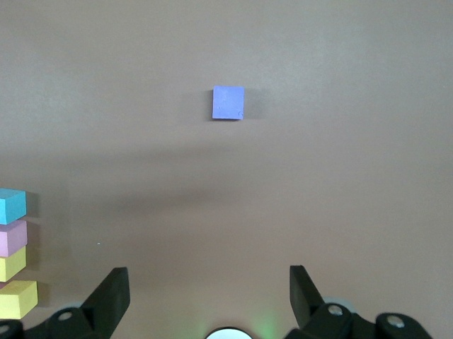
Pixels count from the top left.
- To head to the purple cube @ (228, 97), should the yellow block @ (19, 294) move down or up in the image?
- up
- Does the purple cube @ (228, 97) have a width smaller than 4.2 cm? (Y/N)
- N
- Find the purple cube @ (228, 97) in the image. Is the pink block @ (13, 233) to the right or left of it?
- left
- Would a person carrying the yellow block @ (19, 294) over to the purple cube @ (228, 97) have to move it toward the right or the left side of the photo?
- right
